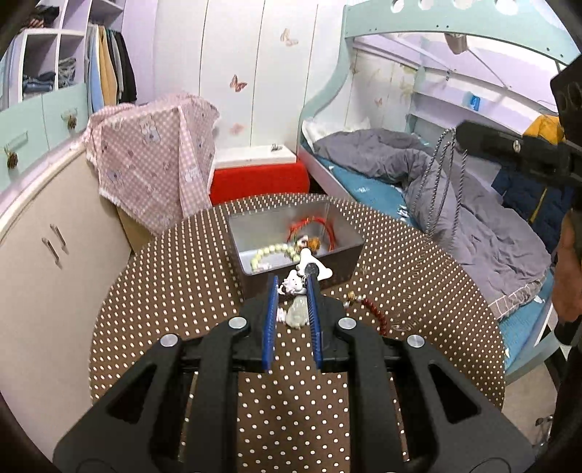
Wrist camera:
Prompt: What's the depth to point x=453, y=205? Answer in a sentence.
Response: The camera sees point x=453, y=205 at a depth of 75.5 cm.

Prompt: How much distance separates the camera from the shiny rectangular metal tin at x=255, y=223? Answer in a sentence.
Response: The depth of the shiny rectangular metal tin at x=255, y=223 is 28.3 cm.

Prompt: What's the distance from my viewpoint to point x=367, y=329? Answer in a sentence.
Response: Point x=367, y=329 sits 7.4 cm from the camera.

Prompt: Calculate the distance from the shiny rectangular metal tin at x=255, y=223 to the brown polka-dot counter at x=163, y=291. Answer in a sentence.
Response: The Euclidean distance from the shiny rectangular metal tin at x=255, y=223 to the brown polka-dot counter at x=163, y=291 measures 14.9 cm.

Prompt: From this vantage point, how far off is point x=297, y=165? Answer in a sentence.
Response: Along the camera's viewing axis, point x=297, y=165 is 148.3 cm out.

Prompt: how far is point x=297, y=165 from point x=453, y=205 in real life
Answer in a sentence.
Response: Measured in 3D, the distance from point x=453, y=205 to point x=297, y=165 is 102.0 cm.

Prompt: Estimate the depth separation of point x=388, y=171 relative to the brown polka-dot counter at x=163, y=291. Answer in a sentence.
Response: Along the optical axis, point x=388, y=171 is offset behind the brown polka-dot counter at x=163, y=291 by 91.8 cm.

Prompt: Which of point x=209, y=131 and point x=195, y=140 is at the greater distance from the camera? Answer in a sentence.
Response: When point x=209, y=131 and point x=195, y=140 are compared by camera distance, the farther is point x=209, y=131.

